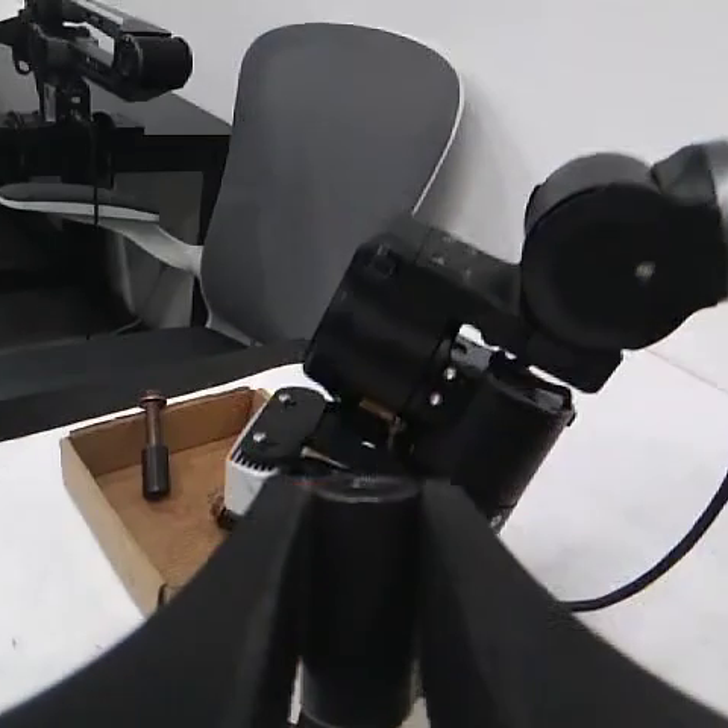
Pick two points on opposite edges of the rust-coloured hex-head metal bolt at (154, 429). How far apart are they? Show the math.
Actual size ≈ 7.6 cm
Opposite edges: (153, 391), (157, 499)
Apparent size = √((157 − 153)² + (499 − 391)²) = 108 px
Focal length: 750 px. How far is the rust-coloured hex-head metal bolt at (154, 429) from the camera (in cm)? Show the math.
Distance from the camera = focal length × actual size / apparent size = 750 × 7.6 / 108 = 52.8 cm
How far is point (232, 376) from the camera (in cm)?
67.1
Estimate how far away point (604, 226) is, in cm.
27.5
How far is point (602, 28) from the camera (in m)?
0.833
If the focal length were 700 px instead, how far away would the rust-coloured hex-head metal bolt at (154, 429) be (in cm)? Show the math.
Distance from the camera = focal length × actual size / apparent size = 700 × 7.6 / 108 = 49.3 cm
